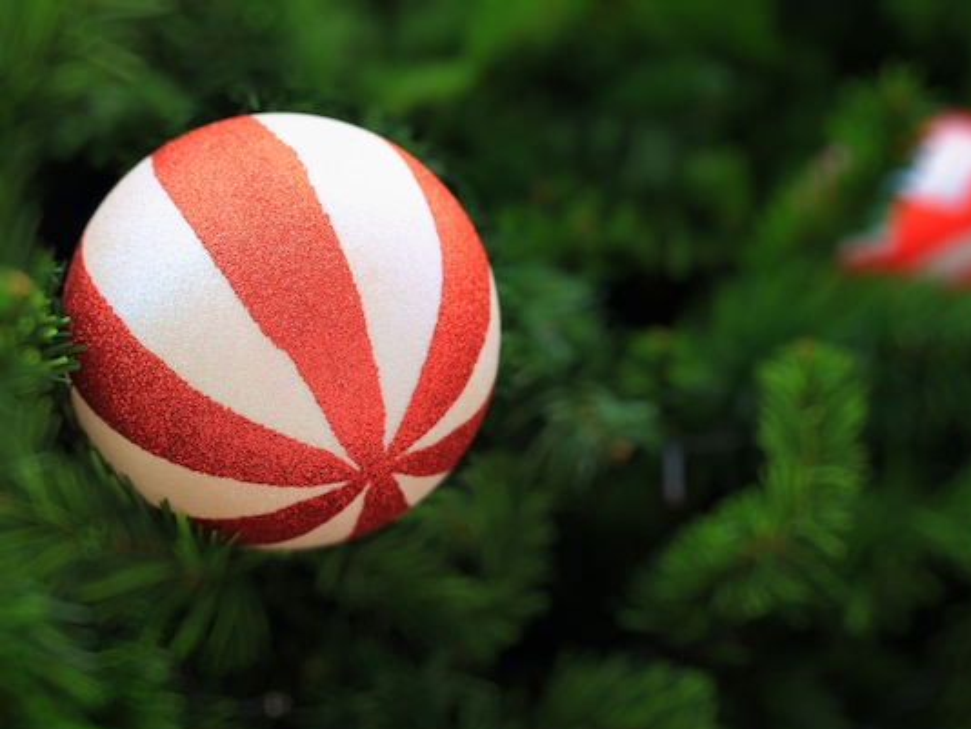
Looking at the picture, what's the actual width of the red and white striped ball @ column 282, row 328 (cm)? 8.0 cm.
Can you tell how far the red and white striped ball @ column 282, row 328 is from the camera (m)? 0.301 m.
